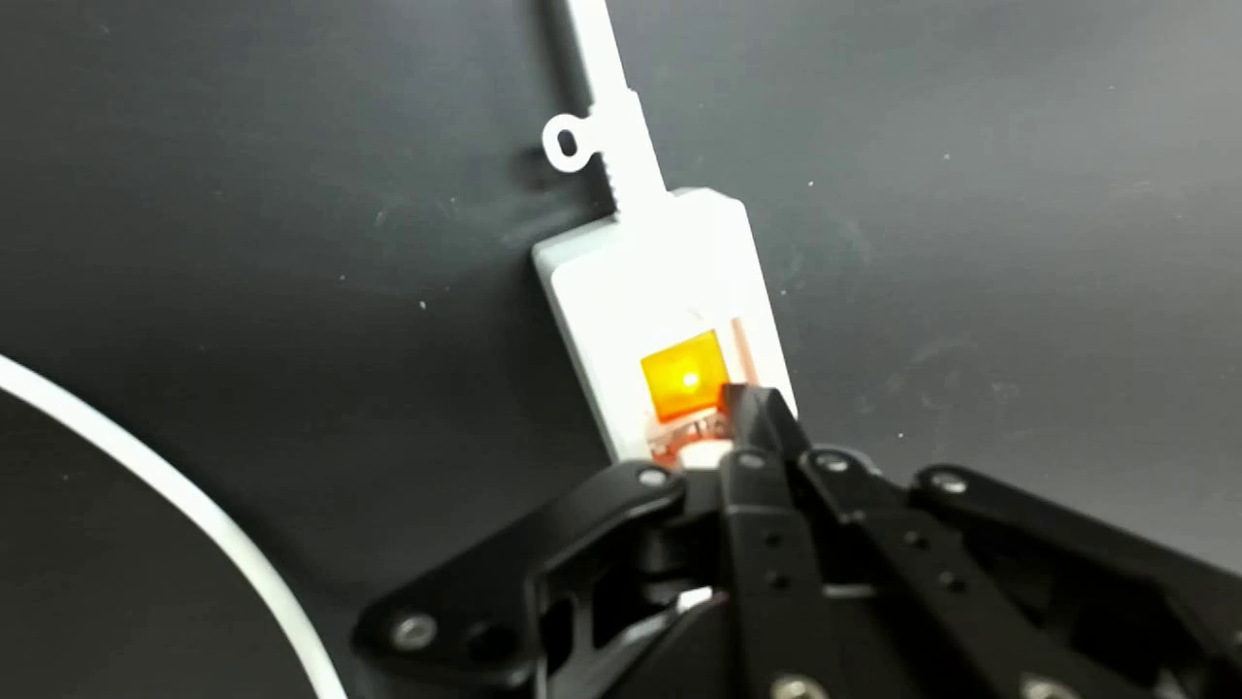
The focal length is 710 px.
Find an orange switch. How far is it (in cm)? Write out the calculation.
Pixel: (681, 376)
Opposite edges: (649, 390), (724, 364)
Size in the image = √((724 − 649)² + (390 − 364)²) = 79 px
Real size ≈ 2.1 cm
Depth = focal length × real size ÷ size in the image = 710 × 2.1 ÷ 79 = 18.9 cm
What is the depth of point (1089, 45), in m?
0.228
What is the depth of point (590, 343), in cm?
17.8
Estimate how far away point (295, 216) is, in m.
0.186
